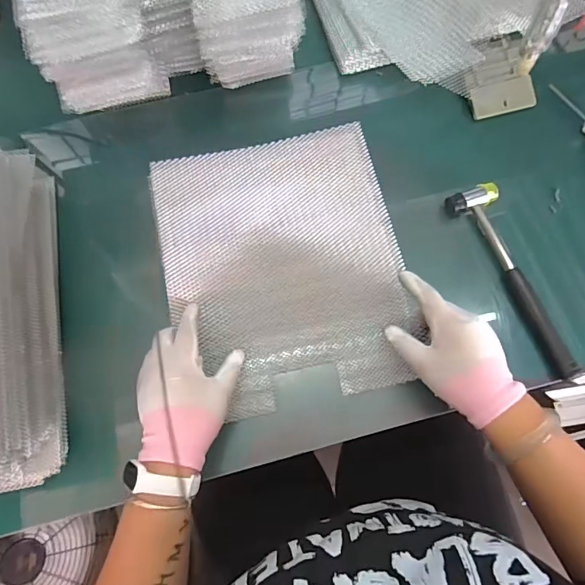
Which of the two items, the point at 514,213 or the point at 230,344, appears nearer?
the point at 230,344

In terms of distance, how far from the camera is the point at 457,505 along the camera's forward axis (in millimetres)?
618

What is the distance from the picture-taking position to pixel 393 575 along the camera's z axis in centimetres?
27.9

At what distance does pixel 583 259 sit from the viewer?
77.9cm

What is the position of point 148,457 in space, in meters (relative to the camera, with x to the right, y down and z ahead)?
(-0.134, 0.153, 0.401)

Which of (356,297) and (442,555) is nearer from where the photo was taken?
(442,555)

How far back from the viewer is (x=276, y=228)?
542 mm

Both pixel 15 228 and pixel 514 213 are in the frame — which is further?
pixel 514 213

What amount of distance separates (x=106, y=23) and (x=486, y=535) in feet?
1.756

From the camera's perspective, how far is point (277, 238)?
0.539 m

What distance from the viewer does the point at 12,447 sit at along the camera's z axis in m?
0.379

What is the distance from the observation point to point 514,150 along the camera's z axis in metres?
0.850

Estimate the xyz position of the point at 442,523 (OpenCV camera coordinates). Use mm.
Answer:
(106, 164, 309)

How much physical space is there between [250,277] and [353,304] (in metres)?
0.128

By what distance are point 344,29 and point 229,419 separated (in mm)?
545

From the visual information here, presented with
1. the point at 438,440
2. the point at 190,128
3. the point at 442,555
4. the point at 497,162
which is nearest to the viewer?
the point at 442,555

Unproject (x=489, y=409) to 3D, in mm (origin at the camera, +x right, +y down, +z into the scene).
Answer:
(183, 109, 405)

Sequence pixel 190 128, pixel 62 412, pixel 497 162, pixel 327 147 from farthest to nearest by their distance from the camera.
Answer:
1. pixel 497 162
2. pixel 190 128
3. pixel 327 147
4. pixel 62 412

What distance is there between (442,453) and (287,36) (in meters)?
0.590

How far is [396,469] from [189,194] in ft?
1.679

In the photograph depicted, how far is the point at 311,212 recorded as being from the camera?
54.5cm

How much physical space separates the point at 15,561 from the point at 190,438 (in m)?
0.704

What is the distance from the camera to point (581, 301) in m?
0.804
